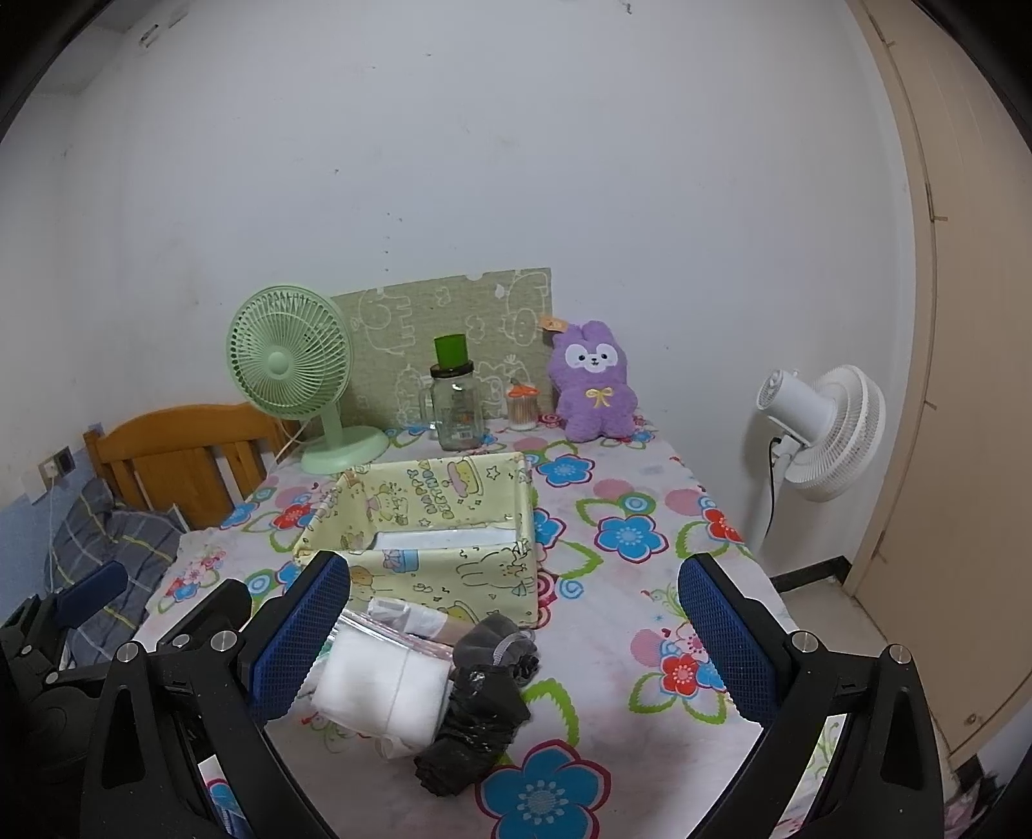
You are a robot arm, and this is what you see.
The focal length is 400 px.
Report x, y, z in metres for the purple plush rabbit, relative to the camera, with axes x right, y up, z backward.
(0.122, 0.128, -0.650)
Locate the green desk fan in 3D relative to the camera. Output x, y, z in metres, where the axes are x right, y up, z backward.
(-0.323, 0.144, -0.494)
